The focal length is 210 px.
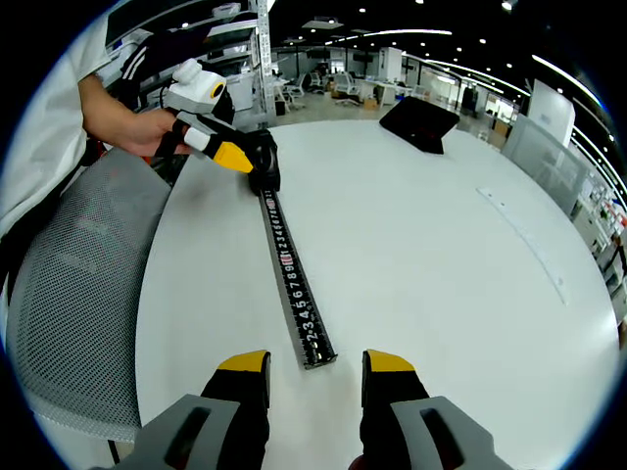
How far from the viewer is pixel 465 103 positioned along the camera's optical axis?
3423 millimetres

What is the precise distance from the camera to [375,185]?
30.4 cm

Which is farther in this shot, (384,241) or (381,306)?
(384,241)

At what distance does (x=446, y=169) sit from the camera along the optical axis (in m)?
0.360

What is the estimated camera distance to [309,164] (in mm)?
350

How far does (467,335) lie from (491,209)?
0.272m

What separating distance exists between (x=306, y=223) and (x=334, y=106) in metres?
4.119

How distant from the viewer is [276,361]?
150mm

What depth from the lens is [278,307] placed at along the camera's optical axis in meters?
0.182

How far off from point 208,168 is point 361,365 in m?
0.439

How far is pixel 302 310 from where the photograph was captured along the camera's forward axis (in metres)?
0.166

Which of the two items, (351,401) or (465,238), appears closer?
(351,401)

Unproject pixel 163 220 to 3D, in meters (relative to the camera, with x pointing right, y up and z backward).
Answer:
(-0.249, 0.045, -0.269)

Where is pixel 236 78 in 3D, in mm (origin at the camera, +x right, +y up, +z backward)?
(-453, 968, -822)

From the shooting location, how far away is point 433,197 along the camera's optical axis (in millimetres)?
291

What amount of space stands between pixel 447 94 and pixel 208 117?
19.926 feet

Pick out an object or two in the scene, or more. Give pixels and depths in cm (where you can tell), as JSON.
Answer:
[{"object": "mesh chair", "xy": [79, 295]}, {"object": "blade", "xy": [295, 284], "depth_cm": 18.4}]

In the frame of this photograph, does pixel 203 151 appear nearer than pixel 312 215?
Yes
